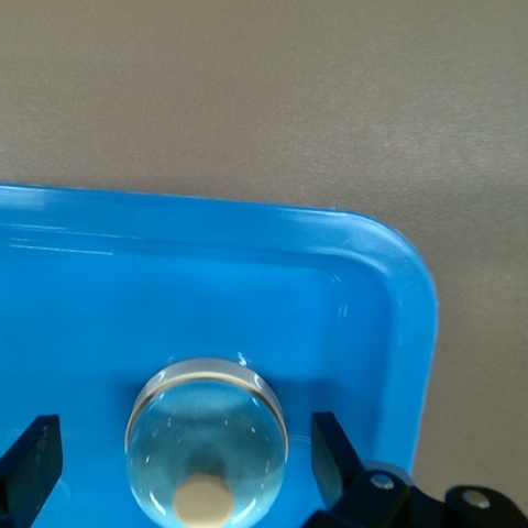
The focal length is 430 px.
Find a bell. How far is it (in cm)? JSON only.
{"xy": [208, 441], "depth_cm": 14.2}
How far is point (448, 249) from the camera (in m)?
0.17
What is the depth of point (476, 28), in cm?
15.2
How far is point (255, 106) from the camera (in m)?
0.16
